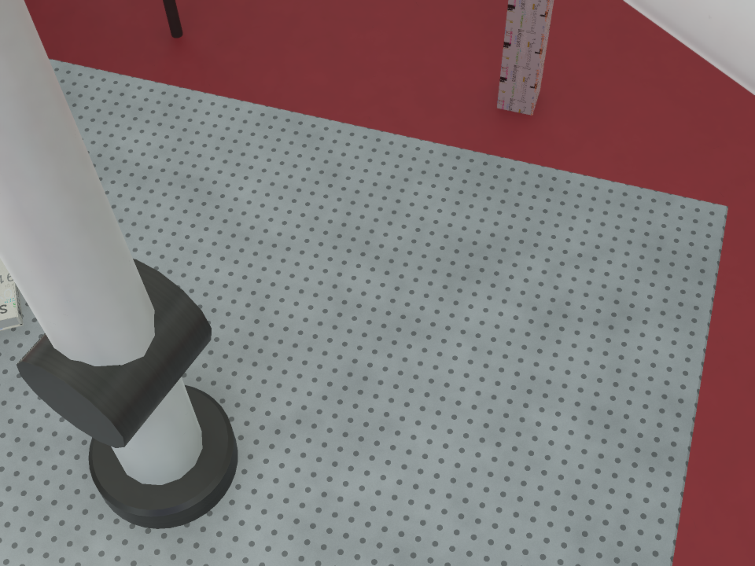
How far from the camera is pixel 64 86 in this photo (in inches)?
44.25

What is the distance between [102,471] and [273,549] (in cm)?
15.1

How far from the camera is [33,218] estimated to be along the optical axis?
548 millimetres

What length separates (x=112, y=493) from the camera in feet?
2.719

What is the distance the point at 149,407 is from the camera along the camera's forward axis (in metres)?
0.702

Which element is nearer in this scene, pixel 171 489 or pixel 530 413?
pixel 171 489

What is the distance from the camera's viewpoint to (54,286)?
23.49 inches

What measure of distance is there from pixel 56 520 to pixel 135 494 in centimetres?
8.0

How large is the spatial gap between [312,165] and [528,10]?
116.5 cm

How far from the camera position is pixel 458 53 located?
2433 mm

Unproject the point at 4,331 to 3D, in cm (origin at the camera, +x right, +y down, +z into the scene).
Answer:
(-34.1, 4.4, 95.5)

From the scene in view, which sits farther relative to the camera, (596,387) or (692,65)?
(692,65)

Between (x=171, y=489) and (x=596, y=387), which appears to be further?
(x=596, y=387)

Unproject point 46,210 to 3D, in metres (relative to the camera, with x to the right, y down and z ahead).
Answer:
(-0.173, -0.038, 0.547)

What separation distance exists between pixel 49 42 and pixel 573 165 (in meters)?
1.264

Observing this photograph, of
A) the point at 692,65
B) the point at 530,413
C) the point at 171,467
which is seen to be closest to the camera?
the point at 171,467

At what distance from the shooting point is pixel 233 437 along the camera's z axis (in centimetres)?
86.3

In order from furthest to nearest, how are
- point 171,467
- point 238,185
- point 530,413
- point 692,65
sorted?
point 692,65 → point 238,185 → point 530,413 → point 171,467

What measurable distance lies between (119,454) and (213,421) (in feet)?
0.295

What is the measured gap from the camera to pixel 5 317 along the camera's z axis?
94.4 centimetres

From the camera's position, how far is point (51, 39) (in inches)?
97.88

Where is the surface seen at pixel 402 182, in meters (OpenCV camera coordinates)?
(0.025, -0.100, 1.041)

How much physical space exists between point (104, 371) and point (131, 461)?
0.149m
